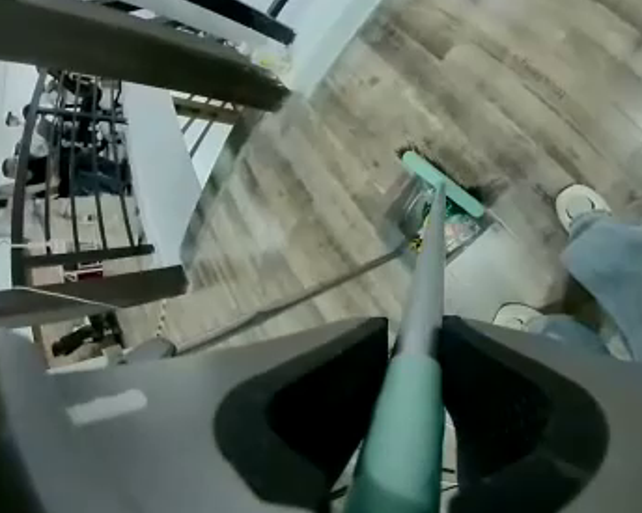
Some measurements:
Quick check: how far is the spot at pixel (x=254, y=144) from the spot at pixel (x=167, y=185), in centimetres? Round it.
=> Somewhere around 145 centimetres.
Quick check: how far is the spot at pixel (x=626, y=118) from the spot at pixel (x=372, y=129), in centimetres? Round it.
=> Somewhere around 74 centimetres.
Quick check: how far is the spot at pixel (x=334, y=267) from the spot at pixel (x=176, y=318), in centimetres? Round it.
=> Somewhere around 186 centimetres.
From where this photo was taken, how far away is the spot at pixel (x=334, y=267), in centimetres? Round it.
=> I'd say 105 centimetres.
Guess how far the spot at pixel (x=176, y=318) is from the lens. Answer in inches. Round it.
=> About 94 inches.
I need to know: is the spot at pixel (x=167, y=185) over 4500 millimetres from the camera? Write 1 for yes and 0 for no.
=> 0
